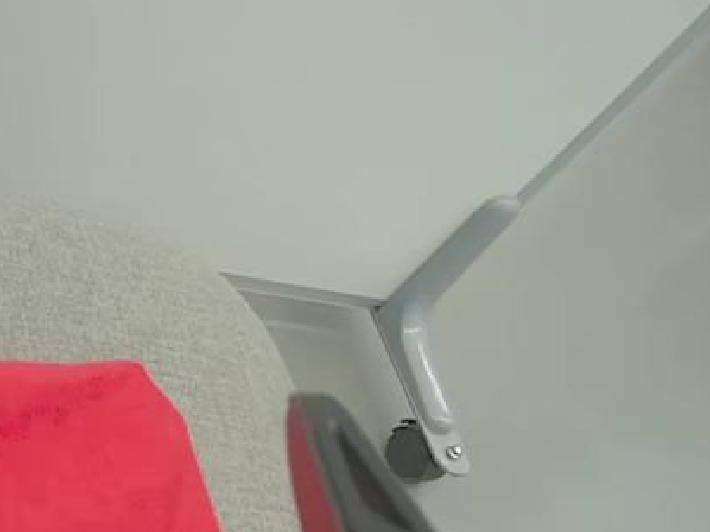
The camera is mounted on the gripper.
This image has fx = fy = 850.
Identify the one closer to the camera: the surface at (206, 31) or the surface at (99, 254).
surface at (99, 254)
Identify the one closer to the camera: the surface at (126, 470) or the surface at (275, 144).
surface at (126, 470)
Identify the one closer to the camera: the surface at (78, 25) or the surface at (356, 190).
surface at (78, 25)
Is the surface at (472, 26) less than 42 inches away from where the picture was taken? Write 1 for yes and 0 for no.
1
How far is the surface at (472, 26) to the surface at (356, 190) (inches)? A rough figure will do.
6
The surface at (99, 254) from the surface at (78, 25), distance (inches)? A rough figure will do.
11
